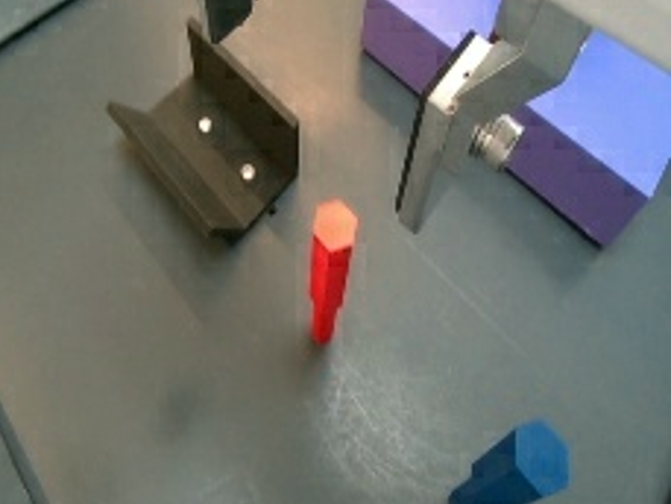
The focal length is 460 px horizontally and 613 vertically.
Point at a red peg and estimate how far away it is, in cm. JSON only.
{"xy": [332, 241], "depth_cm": 22.1}
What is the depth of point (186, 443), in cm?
27.5
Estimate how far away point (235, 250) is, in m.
0.332
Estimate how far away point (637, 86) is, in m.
0.329
